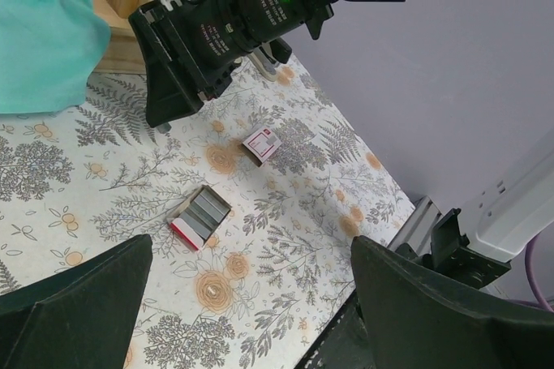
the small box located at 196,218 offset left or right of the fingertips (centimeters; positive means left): 6.1
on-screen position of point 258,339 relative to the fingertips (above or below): below
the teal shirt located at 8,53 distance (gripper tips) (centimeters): 29.5
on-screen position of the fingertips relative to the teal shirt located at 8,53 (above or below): below
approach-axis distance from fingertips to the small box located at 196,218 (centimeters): 13.6
